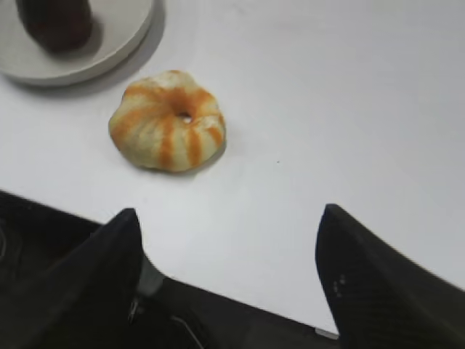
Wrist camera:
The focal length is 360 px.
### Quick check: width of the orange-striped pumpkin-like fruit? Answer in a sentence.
A gripper closing on the orange-striped pumpkin-like fruit needs an opening of about 4.1 in.

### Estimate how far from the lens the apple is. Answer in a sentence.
The apple lies at roughly 14.0 in from the camera.

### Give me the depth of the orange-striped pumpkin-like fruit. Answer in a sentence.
The camera is separated from the orange-striped pumpkin-like fruit by 12.6 in.

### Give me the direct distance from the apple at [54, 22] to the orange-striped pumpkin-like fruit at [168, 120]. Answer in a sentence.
The direct distance between the apple and the orange-striped pumpkin-like fruit works out to 6.3 in.

